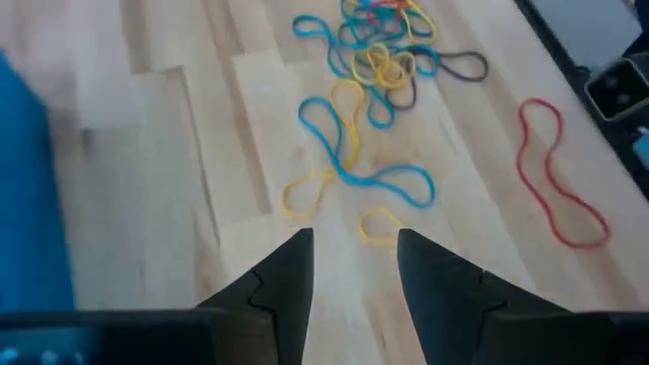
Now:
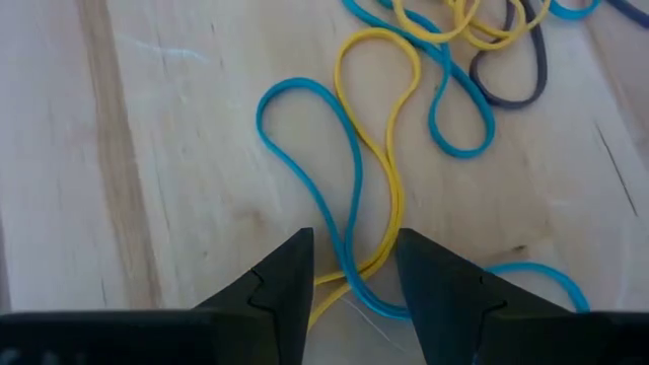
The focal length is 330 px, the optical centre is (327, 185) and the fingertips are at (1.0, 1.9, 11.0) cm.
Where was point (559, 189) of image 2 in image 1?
[422, 141]
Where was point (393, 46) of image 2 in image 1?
[352, 86]
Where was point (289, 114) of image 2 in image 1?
[311, 111]
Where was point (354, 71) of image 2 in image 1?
[337, 96]
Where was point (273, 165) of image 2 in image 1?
[305, 131]
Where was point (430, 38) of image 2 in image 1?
[367, 82]
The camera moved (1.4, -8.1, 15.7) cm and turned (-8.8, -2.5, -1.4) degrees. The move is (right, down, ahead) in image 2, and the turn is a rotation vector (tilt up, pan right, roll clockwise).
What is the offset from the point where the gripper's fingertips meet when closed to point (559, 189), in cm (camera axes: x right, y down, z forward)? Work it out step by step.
Match in image 1: (422, 141)
Lens distortion: small
Without the rotation = (422, 141) rotated by (8.8, 2.5, 1.4) degrees = (443, 90)
Parallax in x = 443 - 559 = -116 px
Pixels from centre = 443 - 327 = 116 px
Depth = (focal length * move right - pixels from centre * move ahead) / parallax = (330 * 1.4 - 116 * 15.7) / (-116) = (462 - 1821.2) / (-116) = -1359.2 / (-116) = 11.7 cm
Right of the camera = (x - centre x) * depth / focal length = (559 - 327) * 11.7 / 330 = 8.2 cm
Down from the camera = (y - centre y) * depth / focal length = (189 - 185) * 11.7 / 330 = 0.1 cm
Offset = (right, down, depth) - fingertips = (8.2, 0.1, 11.7) - (1.0, 1.9, 11.0) = (7.2, -1.8, 0.7) cm
Is that point where the fingertips would close? no
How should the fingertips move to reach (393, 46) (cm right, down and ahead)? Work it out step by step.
Match in image 1: (352, 86)
Lens distortion: small
Without the rotation = (352, 86) rotated by (8.8, 2.5, 1.4) degrees = (372, 28)
Parallax in x = 372 - 393 = -21 px
Pixels from centre = 372 - 327 = 45 px
Depth = (focal length * move right - pixels from centre * move ahead) / parallax = (330 * 1.4 - 45 * 15.7) / (-21) = (462 - 706.5) / (-21) = -244.5 / (-21) = 11.6 cm
Right of the camera = (x - centre x) * depth / focal length = (393 - 327) * 11.6 / 330 = 2.3 cm
Down from the camera = (y - centre y) * depth / focal length = (46 - 185) * 11.6 / 330 = -4.9 cm
Offset = (right, down, depth) - fingertips = (2.3, -4.9, 11.6) - (1.0, 1.9, 11.0) = (1.3, -6.8, 0.6) cm
Is that point where the fingertips would close? no
